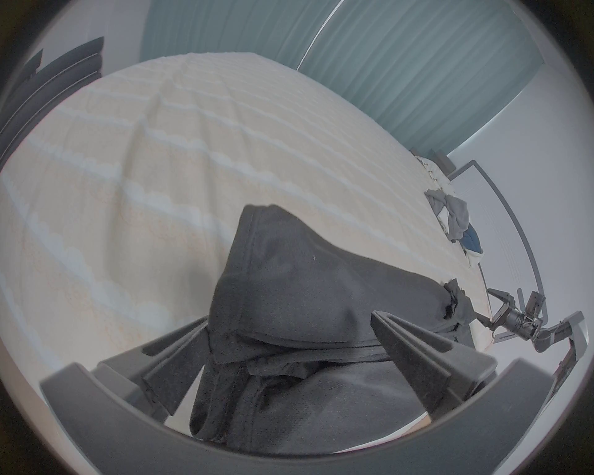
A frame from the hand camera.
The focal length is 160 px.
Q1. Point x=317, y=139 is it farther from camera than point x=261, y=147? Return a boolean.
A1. true

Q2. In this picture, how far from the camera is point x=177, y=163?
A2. around 12.0 cm

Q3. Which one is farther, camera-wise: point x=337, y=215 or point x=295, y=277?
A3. point x=337, y=215

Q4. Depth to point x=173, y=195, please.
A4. around 10.7 cm

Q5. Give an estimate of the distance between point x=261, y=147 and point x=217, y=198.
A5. around 10.0 cm

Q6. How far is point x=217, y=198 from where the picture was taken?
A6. around 12.7 cm

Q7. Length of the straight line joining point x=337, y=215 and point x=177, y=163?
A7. around 18.1 cm

